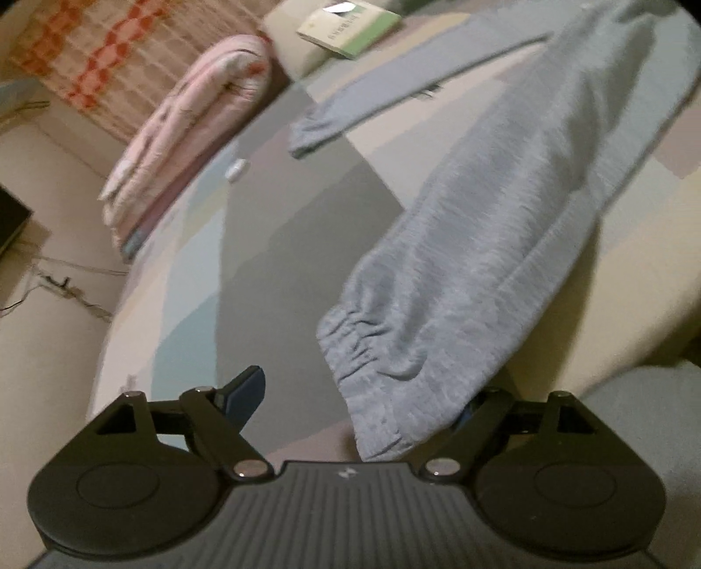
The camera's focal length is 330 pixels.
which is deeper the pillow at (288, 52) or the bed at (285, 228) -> pillow
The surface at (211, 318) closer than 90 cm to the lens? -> yes
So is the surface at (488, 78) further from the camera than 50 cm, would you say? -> no
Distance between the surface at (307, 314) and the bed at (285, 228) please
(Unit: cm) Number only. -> 13.4
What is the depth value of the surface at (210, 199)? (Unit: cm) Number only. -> 65.2
